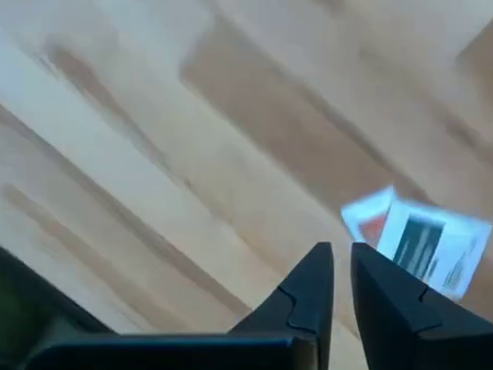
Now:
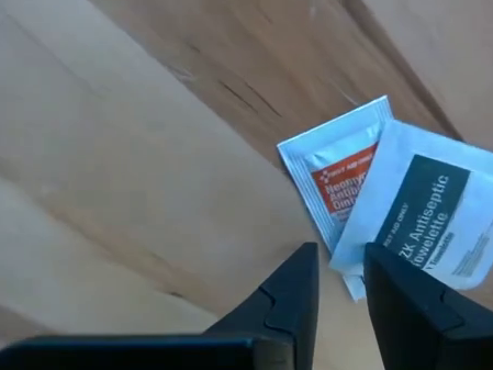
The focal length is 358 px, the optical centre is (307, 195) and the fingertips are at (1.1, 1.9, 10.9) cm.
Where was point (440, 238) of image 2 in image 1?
[430, 263]
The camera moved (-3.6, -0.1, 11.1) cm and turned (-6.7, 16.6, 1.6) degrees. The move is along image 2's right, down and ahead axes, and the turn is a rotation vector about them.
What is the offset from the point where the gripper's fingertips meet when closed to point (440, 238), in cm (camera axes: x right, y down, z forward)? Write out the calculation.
Match in image 1: (430, 263)
Lens distortion: small
Without the rotation = (430, 263) rotated by (6.7, -16.6, -1.6) degrees = (322, 216)
Disparity in x = 322 - 440 = -118 px
Pixels from centre = 322 - 307 = 15 px
Depth = (focal length * move right - pixels from centre * move ahead) / disparity = (358 * (-3.6) - 15 * 11.1) / (-118) = (-1288.8 - 166.5) / (-118) = -1455.3 / (-118) = 12.3 cm
Right of the camera = (x - centre x) * depth / focal length = (440 - 307) * 12.3 / 358 = 4.6 cm
Down from the camera = (y - centre y) * depth / focal length = (238 - 195) * 12.3 / 358 = 1.5 cm
Offset = (right, down, depth) - fingertips = (4.6, 1.5, 12.3) - (1.1, 1.9, 10.9) = (3.5, -0.4, 1.4) cm
Between the fingers? no
